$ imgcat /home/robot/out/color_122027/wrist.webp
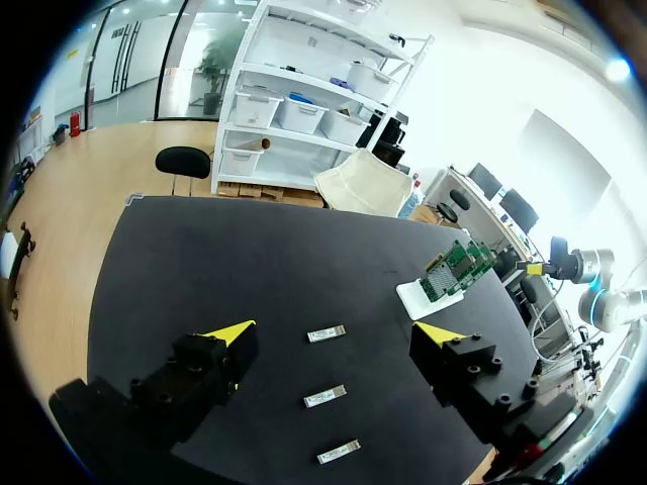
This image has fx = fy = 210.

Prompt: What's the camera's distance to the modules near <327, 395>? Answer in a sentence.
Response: The picture puts the modules near <327, 395> at a depth of 22.0 centimetres.

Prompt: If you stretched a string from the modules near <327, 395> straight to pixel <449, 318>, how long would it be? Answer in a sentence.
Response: The real-world distance between the modules near <327, 395> and pixel <449, 318> is approximately 33.7 centimetres.

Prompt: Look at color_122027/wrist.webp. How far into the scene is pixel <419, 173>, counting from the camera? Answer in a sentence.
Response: Pixel <419, 173> is at a depth of 263.0 centimetres.

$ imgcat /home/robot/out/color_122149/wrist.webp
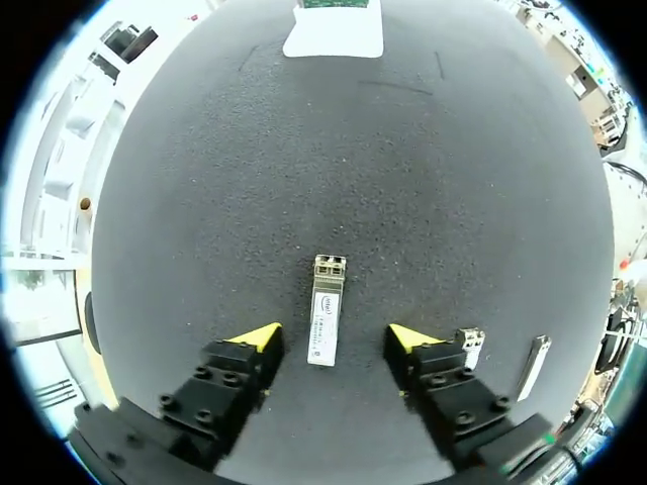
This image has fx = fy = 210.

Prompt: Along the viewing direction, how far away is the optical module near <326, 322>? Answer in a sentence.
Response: The camera is separated from the optical module near <326, 322> by 9.9 centimetres.

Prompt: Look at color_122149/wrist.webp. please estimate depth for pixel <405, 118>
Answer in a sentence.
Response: Relative to the camera, pixel <405, 118> sits at a depth of 10.9 centimetres.

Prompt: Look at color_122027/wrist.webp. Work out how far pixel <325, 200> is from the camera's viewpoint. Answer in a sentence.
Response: The camera is separated from pixel <325, 200> by 129.2 centimetres.

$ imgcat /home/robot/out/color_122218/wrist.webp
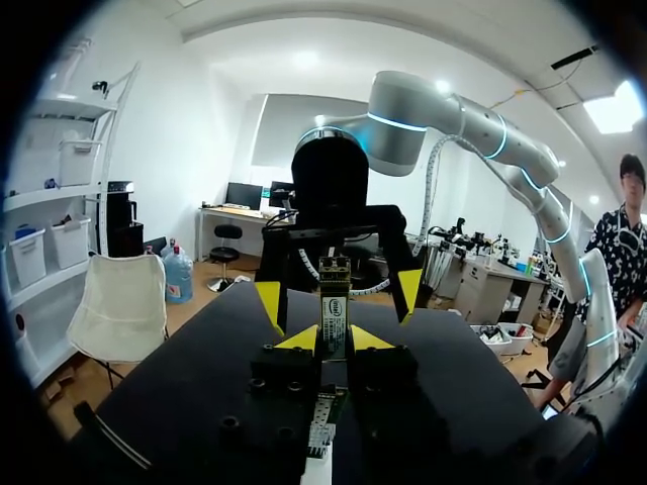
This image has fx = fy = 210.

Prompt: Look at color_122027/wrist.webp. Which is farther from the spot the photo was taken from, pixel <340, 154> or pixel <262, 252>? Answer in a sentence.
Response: Between pixel <262, 252> and pixel <340, 154>, the one that lies farther from the camera is pixel <340, 154>.

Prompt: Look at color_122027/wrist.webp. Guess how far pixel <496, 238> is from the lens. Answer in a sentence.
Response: From where the picture was taken, pixel <496, 238> is about 242.5 centimetres away.

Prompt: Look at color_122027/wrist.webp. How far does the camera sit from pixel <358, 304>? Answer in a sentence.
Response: Relative to the camera, pixel <358, 304> sits at a depth of 34.9 centimetres.

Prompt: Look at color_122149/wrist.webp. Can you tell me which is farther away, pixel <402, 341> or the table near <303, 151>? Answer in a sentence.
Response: In terms of distance to the camera, between pixel <402, 341> and the table near <303, 151> the larger belongs to the table near <303, 151>.

